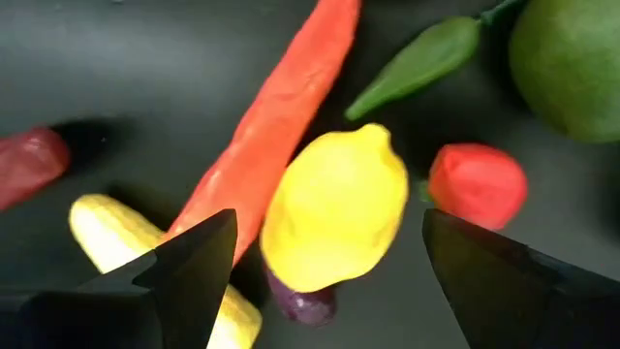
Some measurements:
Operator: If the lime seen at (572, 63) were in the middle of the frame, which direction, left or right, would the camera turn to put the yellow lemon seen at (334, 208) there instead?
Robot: left
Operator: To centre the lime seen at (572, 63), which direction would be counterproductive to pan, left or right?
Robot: left
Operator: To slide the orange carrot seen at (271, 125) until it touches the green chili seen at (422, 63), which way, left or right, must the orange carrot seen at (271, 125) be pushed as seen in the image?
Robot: right
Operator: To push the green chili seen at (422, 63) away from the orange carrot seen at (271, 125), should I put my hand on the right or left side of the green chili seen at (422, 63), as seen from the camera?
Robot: left
